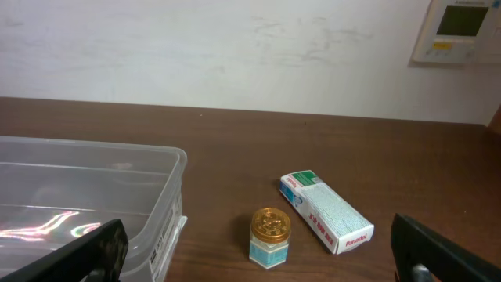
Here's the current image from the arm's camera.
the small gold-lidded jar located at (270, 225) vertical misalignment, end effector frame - Down by 108 millimetres
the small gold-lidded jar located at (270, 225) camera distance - 248 millimetres
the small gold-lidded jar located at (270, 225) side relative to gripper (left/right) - Right
